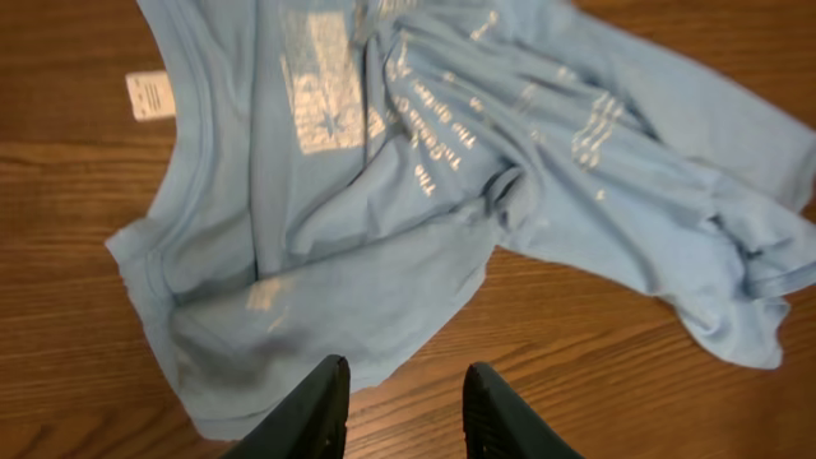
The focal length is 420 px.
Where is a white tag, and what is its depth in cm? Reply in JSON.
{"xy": [151, 100], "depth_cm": 24.5}
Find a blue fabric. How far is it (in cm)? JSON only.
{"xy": [415, 133], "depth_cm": 29.2}
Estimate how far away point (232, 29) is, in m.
0.256
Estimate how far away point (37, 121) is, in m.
0.229
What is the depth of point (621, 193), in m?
0.344
